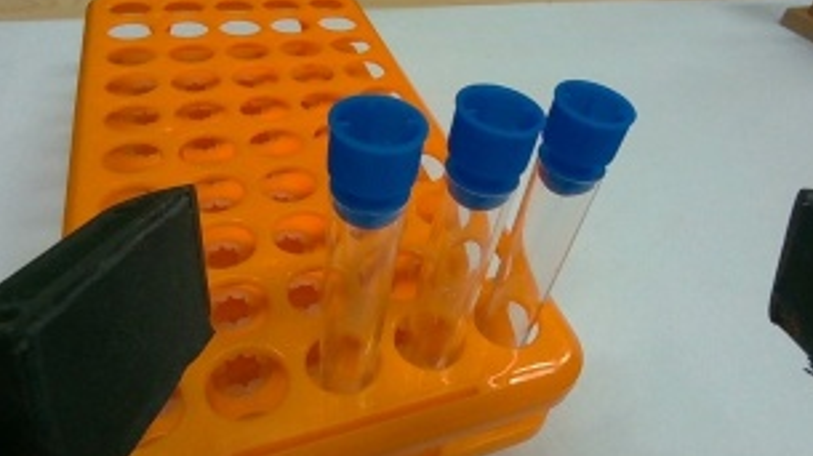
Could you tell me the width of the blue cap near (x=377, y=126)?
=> It's about 0.015 metres across.
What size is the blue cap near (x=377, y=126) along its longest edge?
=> Estimated 0.022 metres.
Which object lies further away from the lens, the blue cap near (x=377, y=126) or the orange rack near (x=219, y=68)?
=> I'd go with the orange rack.
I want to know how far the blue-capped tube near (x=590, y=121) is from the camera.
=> 0.108 metres.
